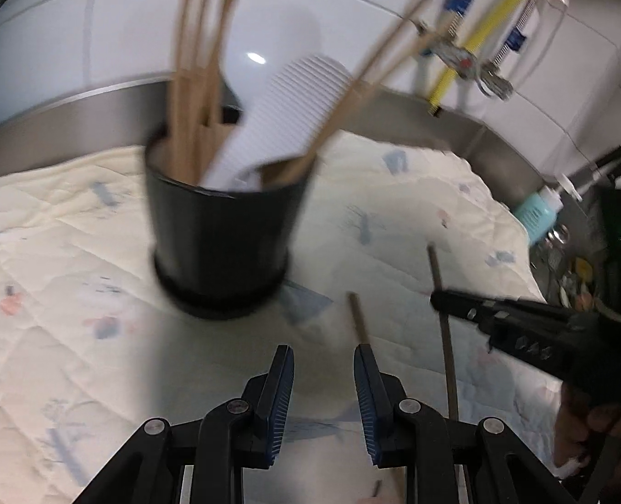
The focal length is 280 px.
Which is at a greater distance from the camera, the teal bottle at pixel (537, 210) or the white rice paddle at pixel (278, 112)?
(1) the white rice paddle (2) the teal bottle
2
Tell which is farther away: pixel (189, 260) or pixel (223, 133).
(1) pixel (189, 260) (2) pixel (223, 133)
2
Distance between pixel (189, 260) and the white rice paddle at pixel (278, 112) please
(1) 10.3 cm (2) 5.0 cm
1
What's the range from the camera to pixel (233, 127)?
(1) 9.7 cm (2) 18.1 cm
2
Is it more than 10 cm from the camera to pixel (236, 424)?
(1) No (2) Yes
1
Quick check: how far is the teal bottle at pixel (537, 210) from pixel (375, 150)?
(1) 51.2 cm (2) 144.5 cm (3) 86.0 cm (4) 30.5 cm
4
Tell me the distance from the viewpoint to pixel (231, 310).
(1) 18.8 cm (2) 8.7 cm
1
